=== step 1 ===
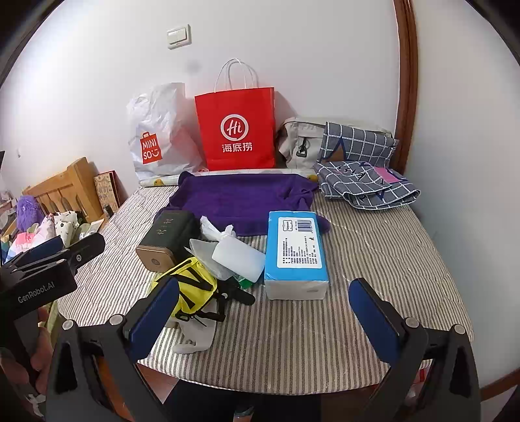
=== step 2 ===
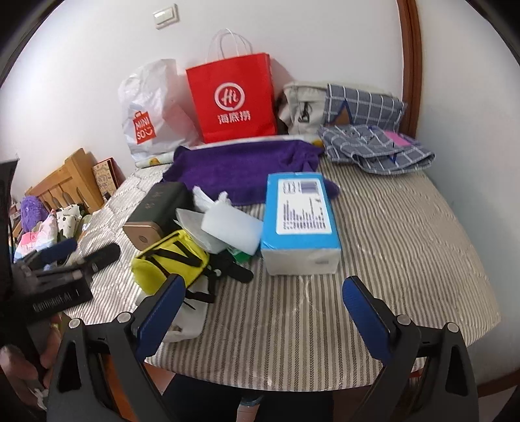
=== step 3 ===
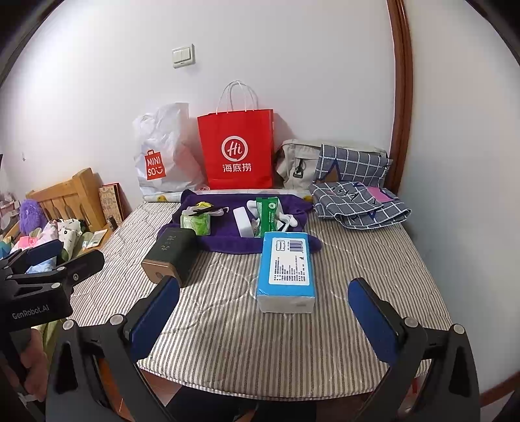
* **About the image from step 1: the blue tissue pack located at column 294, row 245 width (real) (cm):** 8.9
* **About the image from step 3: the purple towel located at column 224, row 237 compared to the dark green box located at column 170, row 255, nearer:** dark green box
